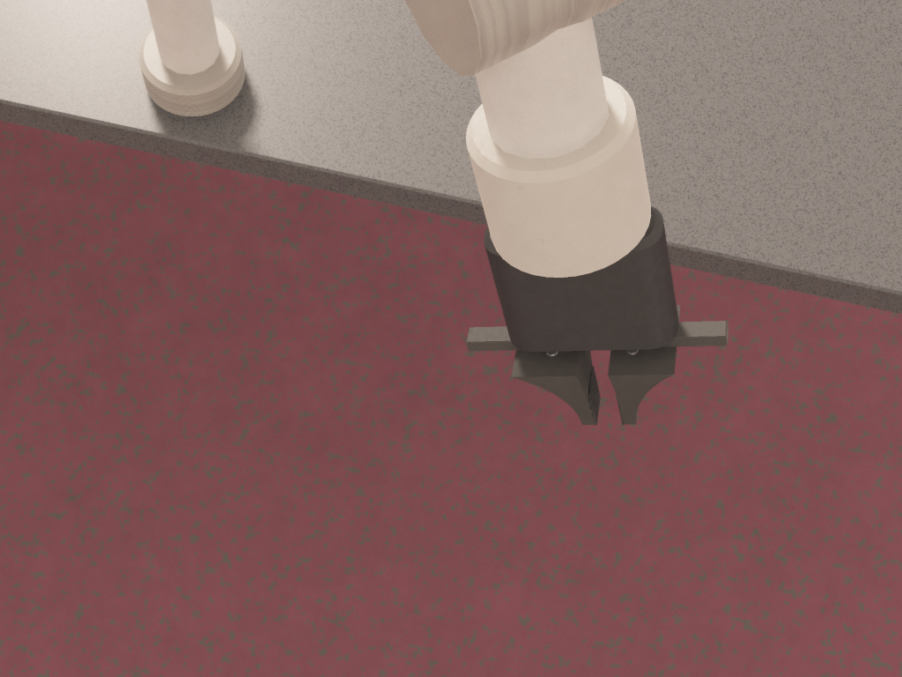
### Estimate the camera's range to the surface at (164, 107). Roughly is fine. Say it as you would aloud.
one hundred sixteen centimetres

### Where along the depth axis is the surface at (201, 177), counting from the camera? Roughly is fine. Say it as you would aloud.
two hundred eight centimetres

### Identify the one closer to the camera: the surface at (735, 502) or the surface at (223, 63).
the surface at (223, 63)

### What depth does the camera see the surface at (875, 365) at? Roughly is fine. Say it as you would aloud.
one hundred ninety-eight centimetres

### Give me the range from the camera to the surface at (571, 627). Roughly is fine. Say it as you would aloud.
one hundred eighty-one centimetres

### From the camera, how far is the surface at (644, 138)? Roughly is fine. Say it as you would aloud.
one hundred sixteen centimetres

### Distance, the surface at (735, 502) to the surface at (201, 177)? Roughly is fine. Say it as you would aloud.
eighty-three centimetres

